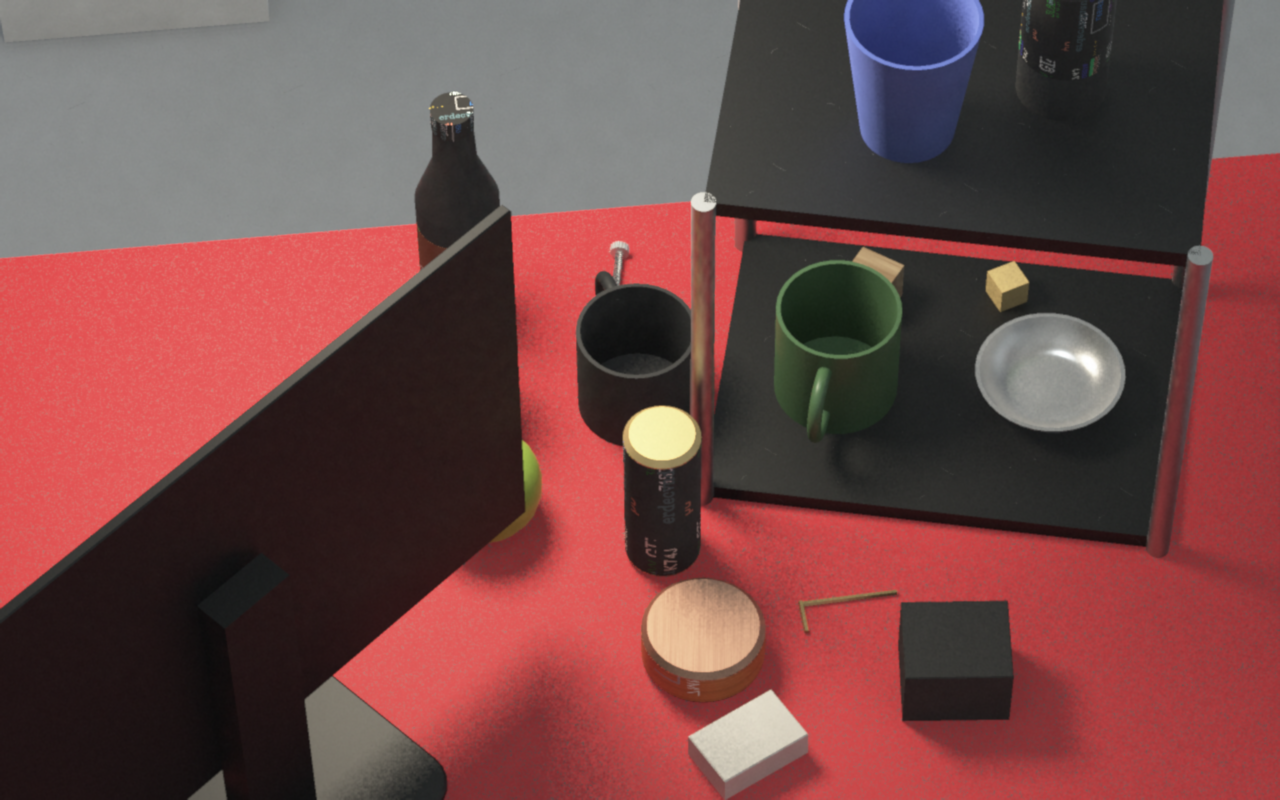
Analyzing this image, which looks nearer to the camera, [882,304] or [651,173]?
[882,304]

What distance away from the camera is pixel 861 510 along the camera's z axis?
309.2 cm

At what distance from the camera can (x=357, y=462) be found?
9.082ft

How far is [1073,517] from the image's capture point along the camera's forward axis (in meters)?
3.08

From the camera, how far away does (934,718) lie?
2987mm

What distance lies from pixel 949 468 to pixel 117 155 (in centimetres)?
163.7

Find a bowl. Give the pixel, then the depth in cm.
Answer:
[1050, 372], 315.0 cm

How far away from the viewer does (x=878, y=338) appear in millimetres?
3151

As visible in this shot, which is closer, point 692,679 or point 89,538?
point 89,538

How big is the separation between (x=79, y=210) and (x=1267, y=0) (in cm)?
126.4

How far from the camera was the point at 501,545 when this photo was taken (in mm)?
3082

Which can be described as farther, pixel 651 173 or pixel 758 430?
pixel 651 173

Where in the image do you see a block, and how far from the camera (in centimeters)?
(1007, 286), 317.5 centimeters

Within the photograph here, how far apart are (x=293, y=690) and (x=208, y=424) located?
0.38 m

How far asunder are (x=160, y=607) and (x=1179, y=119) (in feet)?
2.45

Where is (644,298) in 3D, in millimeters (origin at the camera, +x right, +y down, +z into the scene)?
(3, -72, 3129)

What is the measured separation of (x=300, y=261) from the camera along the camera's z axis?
324.0 centimetres

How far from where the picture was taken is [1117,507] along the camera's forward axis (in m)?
3.08

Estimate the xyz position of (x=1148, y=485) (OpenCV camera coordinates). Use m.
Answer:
(0.357, 0.060, 3.094)
